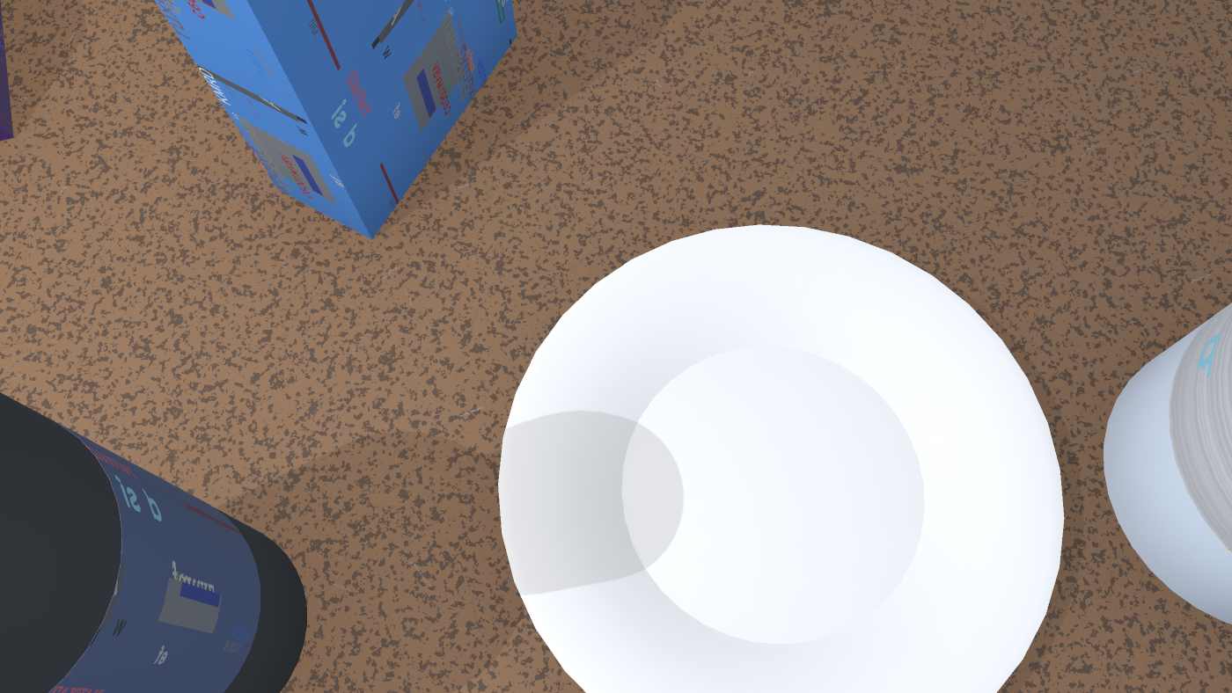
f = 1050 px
* **depth at the plate at (780,477) (centimetres):** 30.3
* **farther item, point (928,291) vs point (922,24):** point (922,24)
* **point (475,79) depth estimate (centimetres):** 34.7
* **distance camera to point (40,450) (centimetres):** 16.9
* **point (817,19) z distance from camera (centimetres):** 36.2
* **line length the plate at (780,477) to point (475,79) (centimetres):** 16.3
* **Euclidean distance point (922,24) to point (653,157) (centimetres):** 10.7
